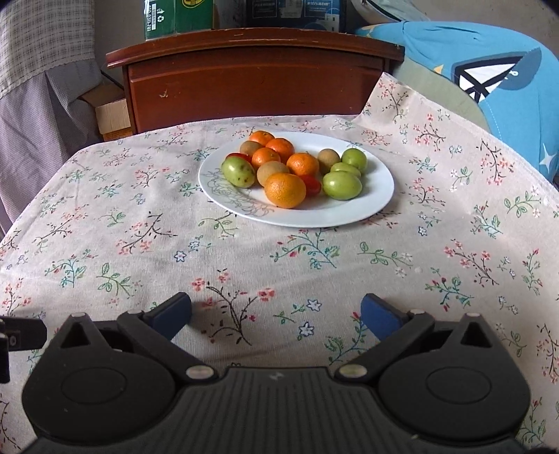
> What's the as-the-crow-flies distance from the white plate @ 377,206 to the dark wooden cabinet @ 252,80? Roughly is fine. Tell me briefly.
About 12 in apart.
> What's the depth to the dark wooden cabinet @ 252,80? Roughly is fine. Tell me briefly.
14 in, roughly.
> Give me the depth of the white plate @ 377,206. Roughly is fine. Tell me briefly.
Around 8 in.
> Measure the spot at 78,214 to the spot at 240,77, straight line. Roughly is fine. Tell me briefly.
12 in or so.
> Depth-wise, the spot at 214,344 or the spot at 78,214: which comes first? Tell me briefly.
The spot at 214,344 is closest.
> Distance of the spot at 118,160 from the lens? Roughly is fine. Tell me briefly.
13 in from the camera.
